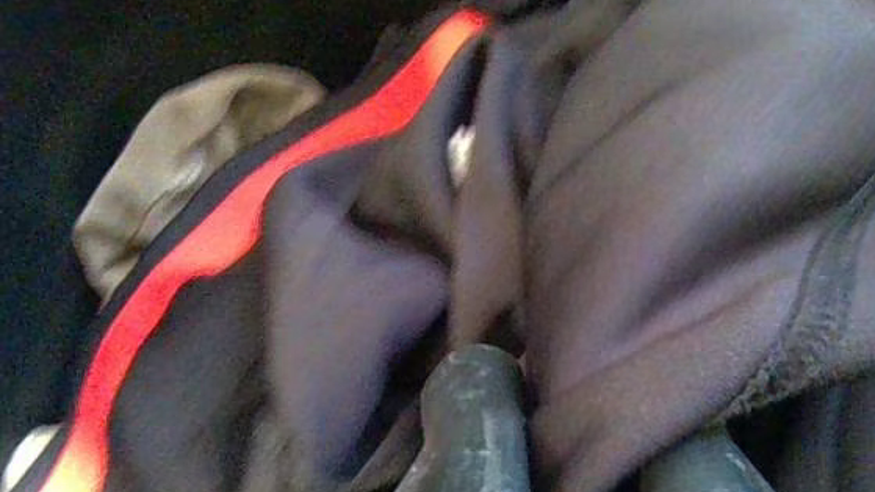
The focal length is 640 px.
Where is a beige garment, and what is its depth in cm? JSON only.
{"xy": [210, 118], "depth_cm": 17.4}
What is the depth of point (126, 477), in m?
0.13
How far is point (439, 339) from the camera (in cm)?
12.0
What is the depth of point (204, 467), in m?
0.13
